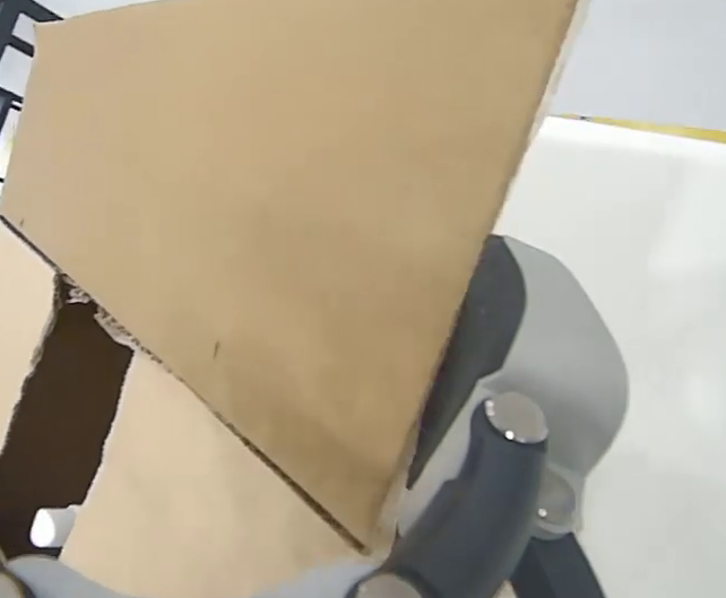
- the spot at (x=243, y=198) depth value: 13.4 cm
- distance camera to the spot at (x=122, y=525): 17.7 cm
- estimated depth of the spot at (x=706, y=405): 23.3 cm
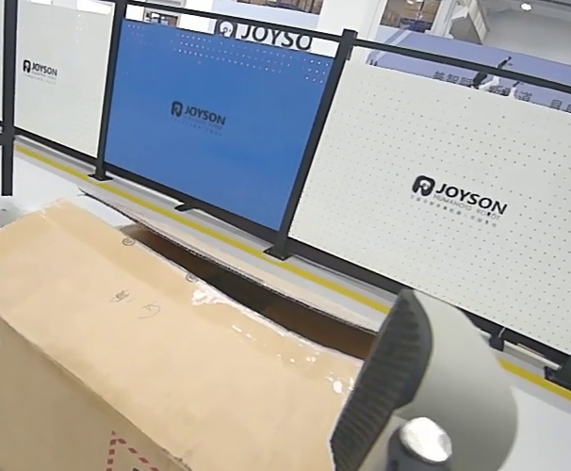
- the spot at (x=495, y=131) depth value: 224.7 cm
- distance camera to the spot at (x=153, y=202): 286.7 cm
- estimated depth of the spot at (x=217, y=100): 274.3 cm
